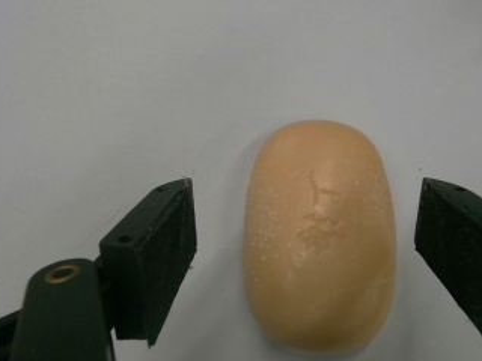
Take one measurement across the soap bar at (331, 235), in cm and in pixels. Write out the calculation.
Real size: about 5.6 cm
Endpoints: (244, 235), (393, 235)
Apparent size = 393 - 244 = 149 px
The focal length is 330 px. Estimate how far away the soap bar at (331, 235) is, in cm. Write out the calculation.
Distance = focal length * real size / apparent size = 330 * 5.6 / 149 = 12.4 cm
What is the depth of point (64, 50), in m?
0.187
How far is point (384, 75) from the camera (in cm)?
17.8
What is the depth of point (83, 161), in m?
0.158
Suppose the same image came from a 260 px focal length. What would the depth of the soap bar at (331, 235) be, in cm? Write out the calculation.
Distance = focal length * real size / apparent size = 260 * 5.6 / 149 = 9.8 cm
